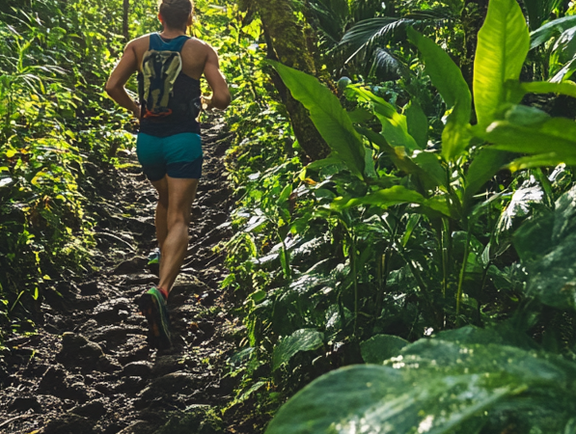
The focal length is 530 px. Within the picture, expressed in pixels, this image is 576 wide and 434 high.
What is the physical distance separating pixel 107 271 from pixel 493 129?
120 inches

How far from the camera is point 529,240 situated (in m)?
0.70

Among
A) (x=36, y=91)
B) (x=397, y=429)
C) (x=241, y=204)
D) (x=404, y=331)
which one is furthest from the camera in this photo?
(x=36, y=91)

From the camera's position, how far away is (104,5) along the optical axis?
7.70m

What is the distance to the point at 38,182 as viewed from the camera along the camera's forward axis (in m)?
3.10

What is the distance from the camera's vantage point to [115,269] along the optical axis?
324 cm

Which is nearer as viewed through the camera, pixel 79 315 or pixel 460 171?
pixel 460 171

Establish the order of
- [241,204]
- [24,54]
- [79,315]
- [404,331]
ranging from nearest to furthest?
[404,331]
[79,315]
[241,204]
[24,54]

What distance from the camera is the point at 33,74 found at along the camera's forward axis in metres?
4.06

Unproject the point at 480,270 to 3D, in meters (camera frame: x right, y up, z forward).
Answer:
(0.41, -0.11, 1.09)

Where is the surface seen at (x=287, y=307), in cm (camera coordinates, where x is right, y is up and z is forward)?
(1, -27, 163)

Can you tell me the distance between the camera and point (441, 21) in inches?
130

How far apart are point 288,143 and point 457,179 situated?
2.38m

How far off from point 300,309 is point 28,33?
5.05 m

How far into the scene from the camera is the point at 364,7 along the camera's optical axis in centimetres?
421

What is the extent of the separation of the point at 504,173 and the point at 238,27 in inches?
129

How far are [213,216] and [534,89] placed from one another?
3.49 m

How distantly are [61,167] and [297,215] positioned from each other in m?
1.89

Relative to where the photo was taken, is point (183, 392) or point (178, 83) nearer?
point (183, 392)

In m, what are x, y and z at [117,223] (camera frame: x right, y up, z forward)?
(-1.14, -0.02, 3.81)

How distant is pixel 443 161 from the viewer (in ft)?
2.94

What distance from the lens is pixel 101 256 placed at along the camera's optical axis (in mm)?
3333
